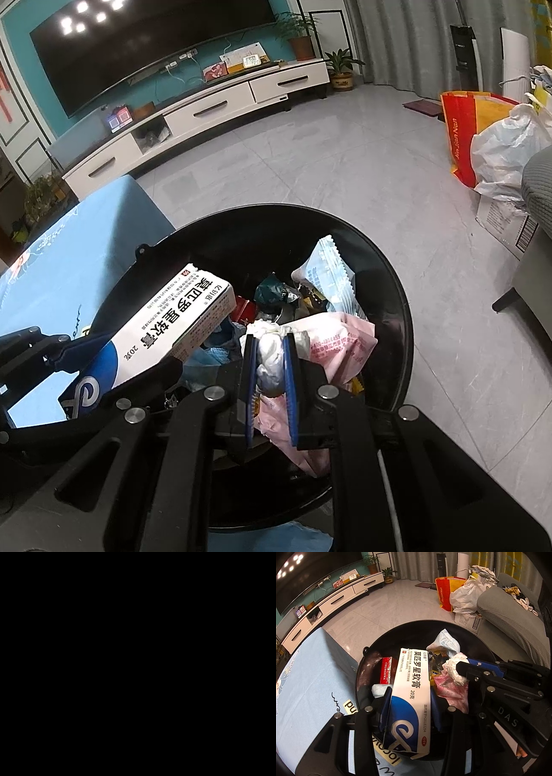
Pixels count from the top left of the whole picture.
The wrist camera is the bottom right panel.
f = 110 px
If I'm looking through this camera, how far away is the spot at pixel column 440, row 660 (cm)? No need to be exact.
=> approx. 24 centimetres
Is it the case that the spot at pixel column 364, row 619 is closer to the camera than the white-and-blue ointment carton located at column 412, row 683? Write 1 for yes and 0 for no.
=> 0
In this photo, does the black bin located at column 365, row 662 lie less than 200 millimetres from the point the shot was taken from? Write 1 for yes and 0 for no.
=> 1
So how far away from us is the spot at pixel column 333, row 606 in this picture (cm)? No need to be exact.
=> approx. 112 centimetres
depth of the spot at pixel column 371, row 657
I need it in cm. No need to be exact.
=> approx. 17 centimetres
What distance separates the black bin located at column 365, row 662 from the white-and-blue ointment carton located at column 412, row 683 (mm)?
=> approx. 89 millimetres
